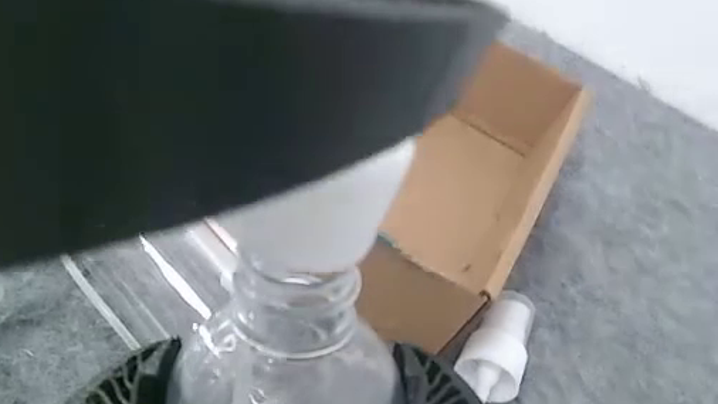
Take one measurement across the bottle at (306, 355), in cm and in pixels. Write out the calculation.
Real size ≈ 3.9 cm
Opposite edges: (180, 353), (390, 357)
Size in the image = √((390 − 180)² + (357 − 353)²) = 210 px
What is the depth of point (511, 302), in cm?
25.8
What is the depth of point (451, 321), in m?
0.23
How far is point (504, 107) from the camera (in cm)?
33.2
